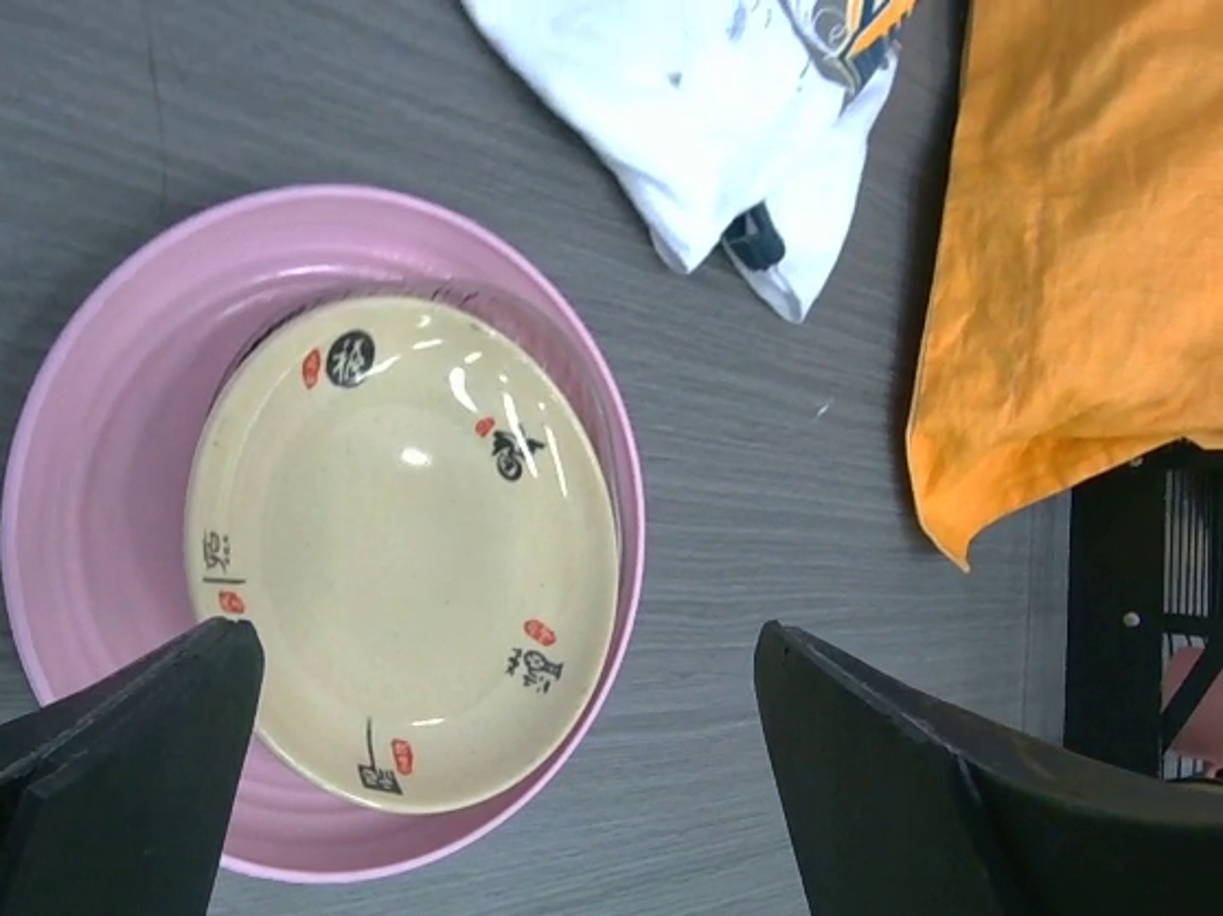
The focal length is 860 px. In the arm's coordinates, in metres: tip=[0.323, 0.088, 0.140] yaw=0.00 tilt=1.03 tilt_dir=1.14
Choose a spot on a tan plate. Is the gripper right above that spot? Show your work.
Tan plate: pixel (397, 509)
Going straight down, the gripper lands at: (279, 602)
Offset right in the image ≈ 0.040 m
Offset up in the image ≈ 0.027 m
Image right, in the arm's axes = (cos(yaw), sin(yaw)) = (cos(0.00), sin(0.00)) = (1.000, 0.000)
Image up, in the arm's axes = (-sin(yaw), cos(yaw)) = (0.000, 1.000)
Move = offset right × image right + offset up × image up = 0.040 × (1.000, 0.000) + 0.027 × (0.000, 1.000) = (0.040, 0.027) m
New position = tip + move = (0.323, 0.088) + (0.040, 0.027) = (0.363, 0.115) m
Length of the move = √(0.040² + 0.027²) = 0.048 m
Lined up (within 0.02 m)? 0.048 ≥ 0.02, so no
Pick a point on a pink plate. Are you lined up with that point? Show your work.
Pink plate: pixel (130, 382)
Going straight down, the gripper lands at: (279, 602)
Offset right in the image ≈ -0.039 m
Offset up in the image ≈ 0.058 m
Image right, in the arm's axes = (cos(yaw), sin(yaw)) = (cos(0.00), sin(0.00)) = (1.000, 0.000)
Image up, in the arm's axes = (-sin(yaw), cos(yaw)) = (0.000, 1.000)
Move = offset right × image right + offset up × image up = -0.039 × (1.000, 0.000) + 0.058 × (0.000, 1.000) = (-0.039, 0.058) m
New position = tip + move = (0.323, 0.088) + (-0.039, 0.058) = (0.284, 0.146) m
Length of the move = √((-0.039)² + 0.058²) = 0.070 m
Lined up (within 0.02 m)? 0.070 ≥ 0.02, so no
